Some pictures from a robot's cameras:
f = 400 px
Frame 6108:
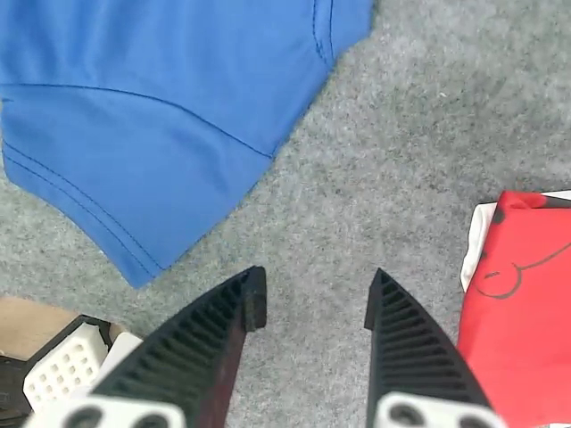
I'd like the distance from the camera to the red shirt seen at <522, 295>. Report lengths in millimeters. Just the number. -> 226
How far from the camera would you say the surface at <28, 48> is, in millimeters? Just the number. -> 198
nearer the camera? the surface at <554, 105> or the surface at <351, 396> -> surface at <554, 105>
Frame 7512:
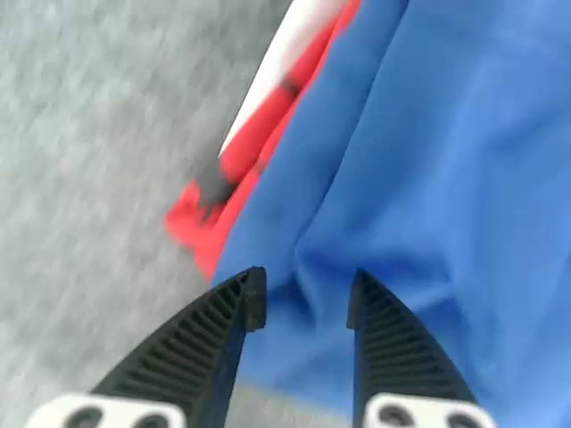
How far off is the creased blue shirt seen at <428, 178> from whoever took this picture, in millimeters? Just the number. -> 125
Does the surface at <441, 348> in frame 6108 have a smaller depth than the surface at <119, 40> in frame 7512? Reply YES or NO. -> YES
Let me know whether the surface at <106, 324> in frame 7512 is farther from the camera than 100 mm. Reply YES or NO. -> YES
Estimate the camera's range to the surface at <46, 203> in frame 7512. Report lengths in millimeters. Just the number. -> 175
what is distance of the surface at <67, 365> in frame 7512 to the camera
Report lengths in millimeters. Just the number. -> 202
